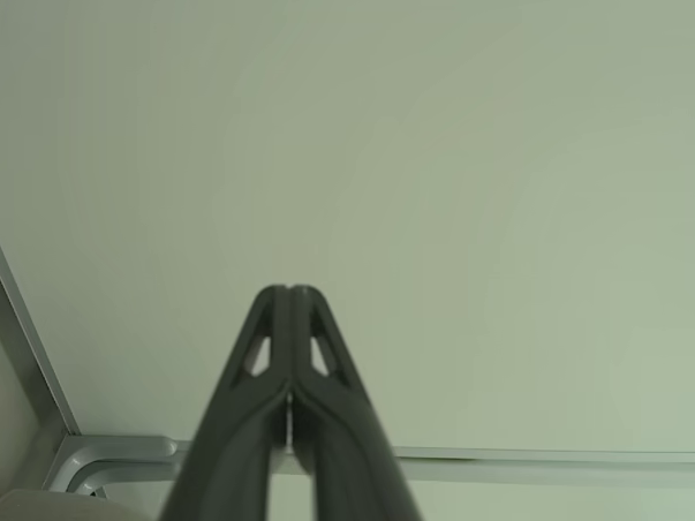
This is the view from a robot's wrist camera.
> If I'm looking through this camera, how far away is the spot at (571, 93)?
1) 40.2 in
2) 22.0 in
2) 22.0 in
> What is the distance between the camera and the spot at (92, 315)?
1) 14.4 in
2) 7.4 in
3) 55.0 in
4) 28.1 in
4) 28.1 in
> Guess how far the spot at (340, 67) is from the lens.
1) 9.8 in
2) 46.9 in
3) 21.4 in
3) 21.4 in
> Give me the depth of the spot at (573, 311).
1) 6.1 in
2) 13.1 in
3) 28.0 in
3) 28.0 in
> What's the camera depth reading for the spot at (556, 171)?
1) 23.8 in
2) 82.9 in
3) 44.4 in
1) 23.8 in
